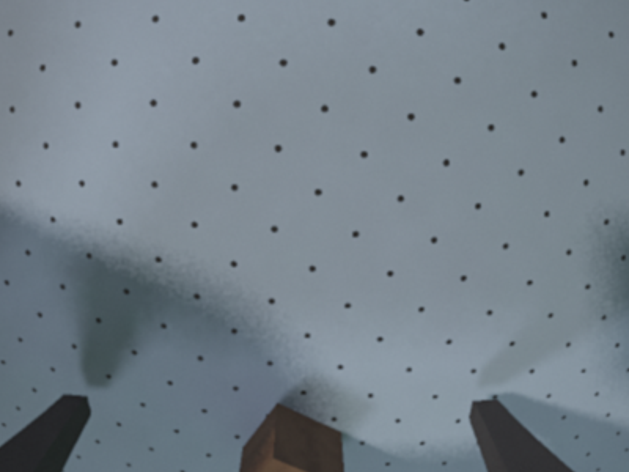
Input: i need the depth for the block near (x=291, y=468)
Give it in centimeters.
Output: 9.7cm
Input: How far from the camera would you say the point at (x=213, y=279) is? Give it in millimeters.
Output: 102mm
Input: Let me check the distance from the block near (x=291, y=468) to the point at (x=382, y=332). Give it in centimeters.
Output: 3.6cm
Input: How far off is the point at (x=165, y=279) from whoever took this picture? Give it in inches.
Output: 4.0in
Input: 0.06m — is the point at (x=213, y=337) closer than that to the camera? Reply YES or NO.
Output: NO
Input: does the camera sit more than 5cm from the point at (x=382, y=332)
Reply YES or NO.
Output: YES
